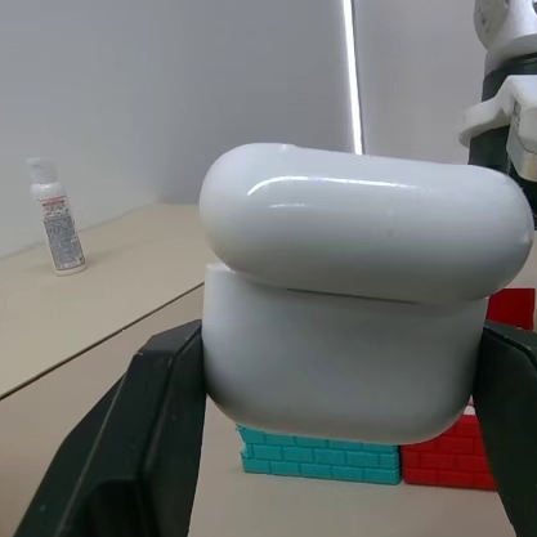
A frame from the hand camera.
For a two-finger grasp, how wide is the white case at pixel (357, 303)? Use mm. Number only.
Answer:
48
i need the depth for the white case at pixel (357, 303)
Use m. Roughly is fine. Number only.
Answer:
0.08
